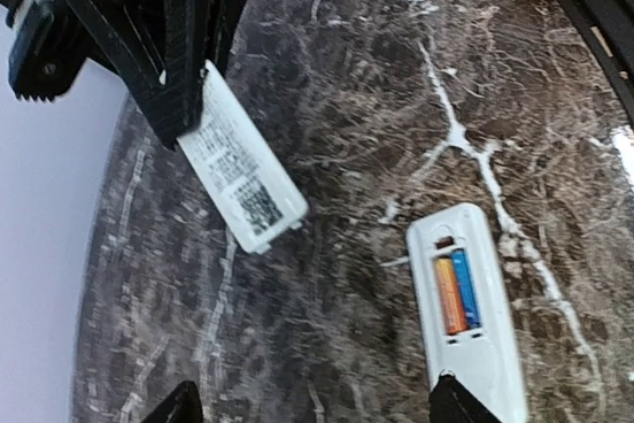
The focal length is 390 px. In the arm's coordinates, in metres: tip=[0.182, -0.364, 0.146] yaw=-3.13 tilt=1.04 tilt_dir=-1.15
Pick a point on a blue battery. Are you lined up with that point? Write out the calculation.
Blue battery: at (459, 255)
Going straight down, the gripper lands at: (459, 382)
Error right in the picture: about 0.014 m
Error up in the picture: about 0.069 m
Picture right, in the arm's axes = (cos(yaw), sin(yaw)) = (cos(-3.13), sin(-3.13)) = (-1.000, -0.012)
Picture up, in the arm's axes = (-sin(yaw), cos(yaw)) = (0.012, -1.000)
Move = error right * picture right + error up * picture up = 0.014 * (-1.000, -0.012) + 0.069 * (0.012, -1.000) = (-0.013, -0.069) m
New position = tip + move = (0.182, -0.364) + (-0.013, -0.069) = (0.169, -0.433) m
Length of the move = sqrt((-0.013)^2 + (-0.069)^2) = 0.070 m
Lined up (within 0.02 m)? 0.070 >= 0.02, so no
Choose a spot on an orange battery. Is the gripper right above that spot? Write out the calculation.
Orange battery: at (449, 293)
Going straight down, the gripper lands at: (459, 382)
Error right in the picture: about 0.005 m (measured parallel to the ground, though from here the point appears left of the landing spot)
Error up in the picture: about 0.049 m
Picture right, in the arm's axes = (cos(yaw), sin(yaw)) = (cos(-3.13), sin(-3.13)) = (-1.000, -0.012)
Picture up, in the arm's axes = (-sin(yaw), cos(yaw)) = (0.012, -1.000)
Move = error right * picture right + error up * picture up = 0.005 * (-1.000, -0.012) + 0.049 * (0.012, -1.000) = (-0.004, -0.049) m
New position = tip + move = (0.182, -0.364) + (-0.004, -0.049) = (0.178, -0.413) m
Length of the move = sqrt((-0.004)^2 + (-0.049)^2) = 0.049 m
Lined up (within 0.02 m)? 0.049 >= 0.02, so no
